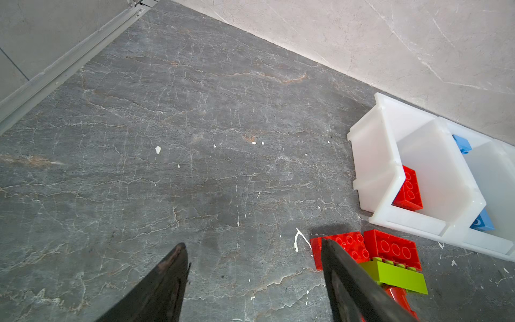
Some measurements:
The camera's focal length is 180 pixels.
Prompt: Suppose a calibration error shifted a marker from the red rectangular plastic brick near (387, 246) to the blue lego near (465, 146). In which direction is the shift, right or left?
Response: right

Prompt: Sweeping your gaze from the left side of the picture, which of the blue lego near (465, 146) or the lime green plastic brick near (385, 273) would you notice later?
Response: the blue lego

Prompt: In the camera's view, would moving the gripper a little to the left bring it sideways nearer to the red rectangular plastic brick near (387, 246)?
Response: no

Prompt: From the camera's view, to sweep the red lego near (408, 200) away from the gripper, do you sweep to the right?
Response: yes

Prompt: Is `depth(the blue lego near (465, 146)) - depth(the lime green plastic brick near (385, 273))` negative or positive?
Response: positive

